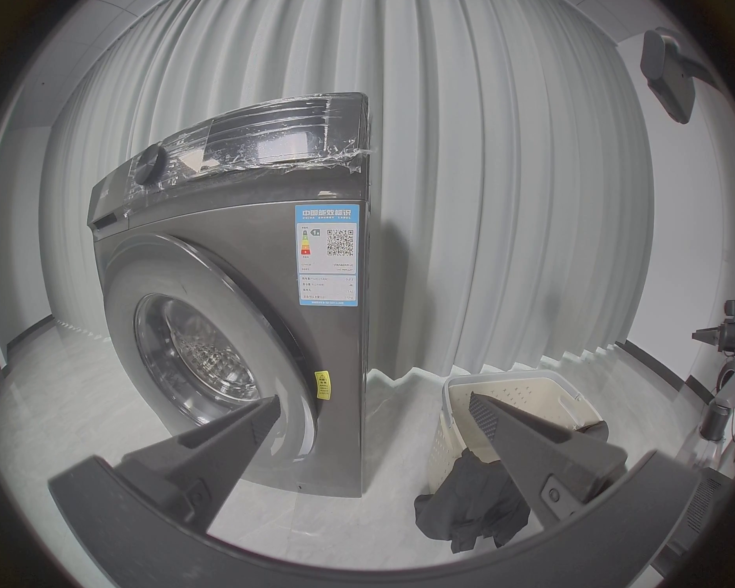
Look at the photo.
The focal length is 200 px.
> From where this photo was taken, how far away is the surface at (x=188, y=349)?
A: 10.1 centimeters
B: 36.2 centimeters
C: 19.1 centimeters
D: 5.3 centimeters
B
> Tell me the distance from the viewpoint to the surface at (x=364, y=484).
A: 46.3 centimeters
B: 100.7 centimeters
A
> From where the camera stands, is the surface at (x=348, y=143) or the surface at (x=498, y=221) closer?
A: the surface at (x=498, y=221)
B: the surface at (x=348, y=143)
B
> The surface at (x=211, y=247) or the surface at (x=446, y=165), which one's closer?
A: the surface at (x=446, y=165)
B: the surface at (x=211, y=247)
B
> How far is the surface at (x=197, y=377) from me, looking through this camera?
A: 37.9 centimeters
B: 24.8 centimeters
A
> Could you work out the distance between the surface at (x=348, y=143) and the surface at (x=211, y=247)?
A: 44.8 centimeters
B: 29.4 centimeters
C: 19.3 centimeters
C
